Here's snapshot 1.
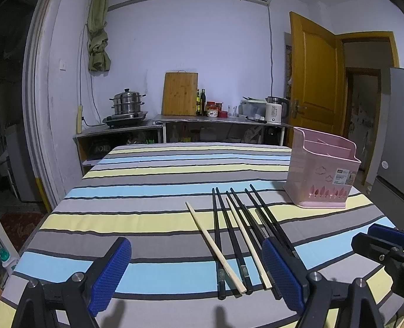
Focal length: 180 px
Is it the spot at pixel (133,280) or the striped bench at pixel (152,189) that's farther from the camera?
the striped bench at pixel (152,189)
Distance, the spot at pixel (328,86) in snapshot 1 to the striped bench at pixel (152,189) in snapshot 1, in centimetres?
203.0 cm
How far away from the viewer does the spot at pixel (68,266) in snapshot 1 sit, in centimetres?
15.5 cm
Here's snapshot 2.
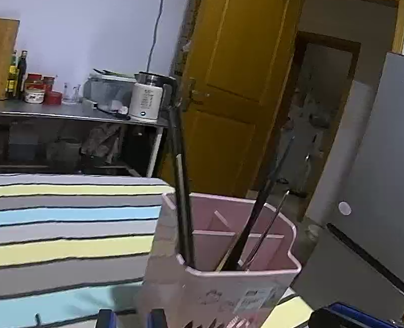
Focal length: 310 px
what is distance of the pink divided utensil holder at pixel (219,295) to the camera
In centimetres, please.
26.2 cm
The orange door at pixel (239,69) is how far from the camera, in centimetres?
181.2 cm
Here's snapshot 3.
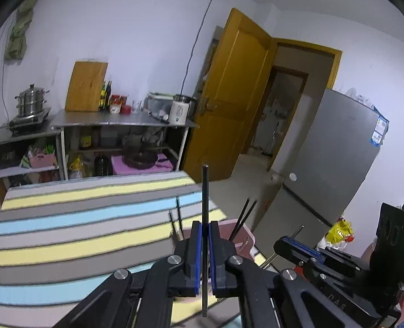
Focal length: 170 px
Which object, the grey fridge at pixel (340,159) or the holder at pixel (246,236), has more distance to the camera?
the grey fridge
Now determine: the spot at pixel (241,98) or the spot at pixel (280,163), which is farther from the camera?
the spot at pixel (280,163)
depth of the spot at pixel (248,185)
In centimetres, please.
234.8 cm
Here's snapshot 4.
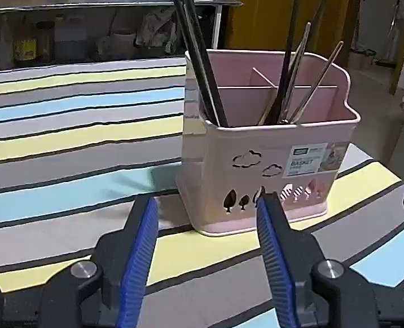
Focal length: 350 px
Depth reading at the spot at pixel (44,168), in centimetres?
35.5 cm
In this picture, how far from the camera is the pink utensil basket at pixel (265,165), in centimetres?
28.1 cm
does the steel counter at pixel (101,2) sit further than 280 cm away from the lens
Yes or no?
no
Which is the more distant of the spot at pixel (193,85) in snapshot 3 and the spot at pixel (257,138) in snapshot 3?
the spot at pixel (257,138) in snapshot 3
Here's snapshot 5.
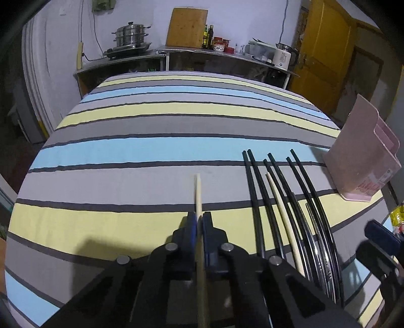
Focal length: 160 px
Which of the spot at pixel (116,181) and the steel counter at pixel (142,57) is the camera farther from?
the steel counter at pixel (142,57)
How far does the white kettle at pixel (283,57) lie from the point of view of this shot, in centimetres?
82.2 cm
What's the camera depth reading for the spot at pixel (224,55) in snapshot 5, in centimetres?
85.4 cm
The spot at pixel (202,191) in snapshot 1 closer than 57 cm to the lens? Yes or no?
yes
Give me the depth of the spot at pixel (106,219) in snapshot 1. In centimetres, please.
25.5 cm
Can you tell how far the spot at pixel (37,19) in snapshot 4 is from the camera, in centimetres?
134.7 cm
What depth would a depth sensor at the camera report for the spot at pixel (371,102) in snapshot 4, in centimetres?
256.7 cm
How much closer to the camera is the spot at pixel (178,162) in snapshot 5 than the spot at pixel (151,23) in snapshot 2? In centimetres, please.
158.4 cm
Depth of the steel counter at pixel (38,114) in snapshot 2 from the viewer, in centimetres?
111.0 cm
